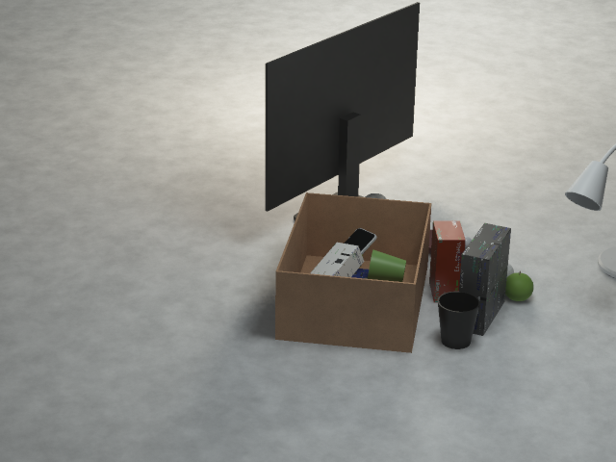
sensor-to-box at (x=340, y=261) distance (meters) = 3.1
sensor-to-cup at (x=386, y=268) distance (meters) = 3.1
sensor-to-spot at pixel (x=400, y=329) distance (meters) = 3.0
